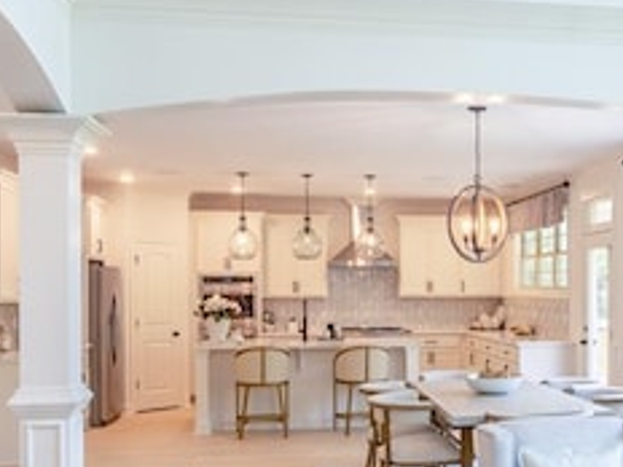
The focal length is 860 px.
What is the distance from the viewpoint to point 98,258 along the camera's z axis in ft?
30.7

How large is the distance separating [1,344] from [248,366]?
2.08 metres

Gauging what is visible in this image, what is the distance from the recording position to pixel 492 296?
424 inches

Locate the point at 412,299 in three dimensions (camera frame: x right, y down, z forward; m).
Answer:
(1.32, 0.86, 11.00)

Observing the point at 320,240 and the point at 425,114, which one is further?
the point at 320,240

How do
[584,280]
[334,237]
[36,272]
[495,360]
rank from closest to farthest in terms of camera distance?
[36,272], [584,280], [495,360], [334,237]

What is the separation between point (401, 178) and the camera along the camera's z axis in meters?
9.05

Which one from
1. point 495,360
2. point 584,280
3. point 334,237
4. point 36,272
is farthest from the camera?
point 334,237

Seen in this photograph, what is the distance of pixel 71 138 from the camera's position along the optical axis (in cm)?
389

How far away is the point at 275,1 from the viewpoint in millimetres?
3905

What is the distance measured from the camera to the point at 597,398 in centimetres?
546

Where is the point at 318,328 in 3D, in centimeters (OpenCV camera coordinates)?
(12, 122, 1091)

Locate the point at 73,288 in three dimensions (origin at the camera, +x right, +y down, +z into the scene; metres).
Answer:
(-0.99, 0.25, 3.88)

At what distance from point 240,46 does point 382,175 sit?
5021mm

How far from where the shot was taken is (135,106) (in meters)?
3.93

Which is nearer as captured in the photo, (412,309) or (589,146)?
(589,146)

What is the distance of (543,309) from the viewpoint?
362 inches

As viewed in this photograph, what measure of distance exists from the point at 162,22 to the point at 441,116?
2473mm

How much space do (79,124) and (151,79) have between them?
1.19 ft

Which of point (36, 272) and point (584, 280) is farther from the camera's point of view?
point (584, 280)

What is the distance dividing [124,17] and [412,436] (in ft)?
9.67

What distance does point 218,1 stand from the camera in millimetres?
3916

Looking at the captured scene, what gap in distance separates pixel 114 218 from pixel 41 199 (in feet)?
21.6
